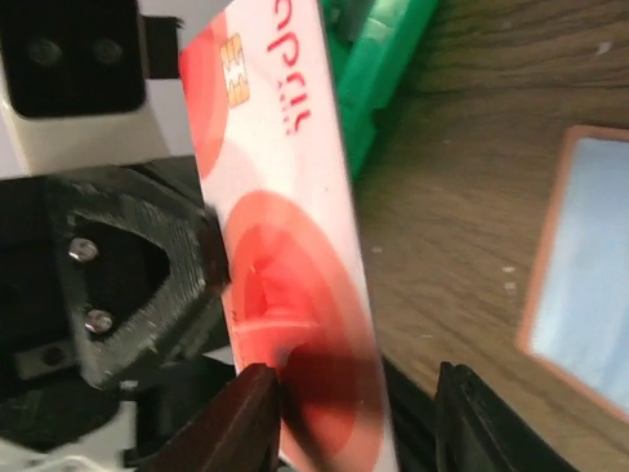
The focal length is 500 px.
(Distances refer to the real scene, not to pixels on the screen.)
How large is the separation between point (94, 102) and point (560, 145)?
0.19 m

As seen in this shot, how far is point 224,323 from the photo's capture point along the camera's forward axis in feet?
0.46

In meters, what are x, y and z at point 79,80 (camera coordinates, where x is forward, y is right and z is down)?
(0.164, -0.075, -0.050)

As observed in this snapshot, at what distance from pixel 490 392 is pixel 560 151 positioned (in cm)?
17.5

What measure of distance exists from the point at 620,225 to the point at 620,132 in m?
0.04

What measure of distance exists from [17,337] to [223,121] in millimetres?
114

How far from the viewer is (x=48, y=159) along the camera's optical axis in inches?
6.48

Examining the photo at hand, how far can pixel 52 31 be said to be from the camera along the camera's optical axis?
156 mm

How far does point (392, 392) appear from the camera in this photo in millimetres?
344

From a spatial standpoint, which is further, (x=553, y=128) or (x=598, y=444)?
(x=553, y=128)

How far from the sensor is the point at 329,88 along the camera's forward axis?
0.213 feet

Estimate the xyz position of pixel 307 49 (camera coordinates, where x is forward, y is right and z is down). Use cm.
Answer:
(6.7, -0.1, -2.5)

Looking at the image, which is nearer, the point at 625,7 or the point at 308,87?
the point at 308,87

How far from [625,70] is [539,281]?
9.6cm

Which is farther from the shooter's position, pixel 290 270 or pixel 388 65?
pixel 388 65

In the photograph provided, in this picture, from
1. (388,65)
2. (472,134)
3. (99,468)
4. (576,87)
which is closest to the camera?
(576,87)

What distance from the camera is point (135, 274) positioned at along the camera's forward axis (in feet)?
0.50

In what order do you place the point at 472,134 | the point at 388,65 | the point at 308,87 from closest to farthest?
the point at 308,87, the point at 472,134, the point at 388,65

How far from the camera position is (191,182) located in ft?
0.44

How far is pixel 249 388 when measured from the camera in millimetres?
84

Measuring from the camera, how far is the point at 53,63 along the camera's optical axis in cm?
15.9

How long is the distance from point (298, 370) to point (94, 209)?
0.261 feet

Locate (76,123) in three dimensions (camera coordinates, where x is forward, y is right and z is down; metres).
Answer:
(0.167, -0.077, -0.037)
